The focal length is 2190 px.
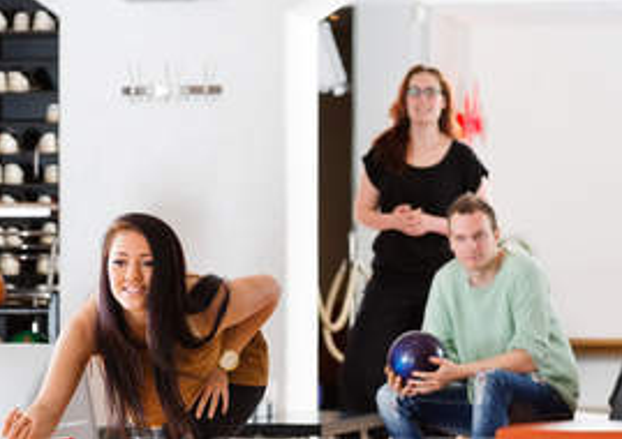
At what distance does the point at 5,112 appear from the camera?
42.6 feet

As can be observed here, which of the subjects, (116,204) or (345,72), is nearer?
(116,204)

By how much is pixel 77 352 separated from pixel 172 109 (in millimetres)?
4385

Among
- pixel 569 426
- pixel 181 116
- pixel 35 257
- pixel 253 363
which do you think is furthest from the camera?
pixel 35 257

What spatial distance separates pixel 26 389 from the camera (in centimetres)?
646

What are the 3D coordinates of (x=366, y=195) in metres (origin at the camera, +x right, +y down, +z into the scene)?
(0.20, -0.09, 8.11)

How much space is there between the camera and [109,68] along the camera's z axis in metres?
9.06

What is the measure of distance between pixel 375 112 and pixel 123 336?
9.11 metres

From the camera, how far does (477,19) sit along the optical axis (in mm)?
14719

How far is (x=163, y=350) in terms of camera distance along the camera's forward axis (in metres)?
4.70

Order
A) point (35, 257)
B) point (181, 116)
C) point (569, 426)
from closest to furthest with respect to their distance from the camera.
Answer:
1. point (569, 426)
2. point (181, 116)
3. point (35, 257)

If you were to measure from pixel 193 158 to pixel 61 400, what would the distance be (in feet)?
14.7

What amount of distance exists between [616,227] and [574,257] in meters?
0.35

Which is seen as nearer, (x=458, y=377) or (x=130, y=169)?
(x=458, y=377)

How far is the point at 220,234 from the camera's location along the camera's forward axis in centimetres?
897

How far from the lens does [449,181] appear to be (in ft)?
26.4

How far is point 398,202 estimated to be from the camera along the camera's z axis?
809 centimetres

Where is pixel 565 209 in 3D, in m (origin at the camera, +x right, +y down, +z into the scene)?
(1.74, -0.07, 14.99)

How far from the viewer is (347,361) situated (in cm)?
801

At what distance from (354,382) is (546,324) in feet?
3.48

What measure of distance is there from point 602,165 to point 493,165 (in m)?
0.74

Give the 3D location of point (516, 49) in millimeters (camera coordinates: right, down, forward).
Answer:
(1411, -1163, 15100)
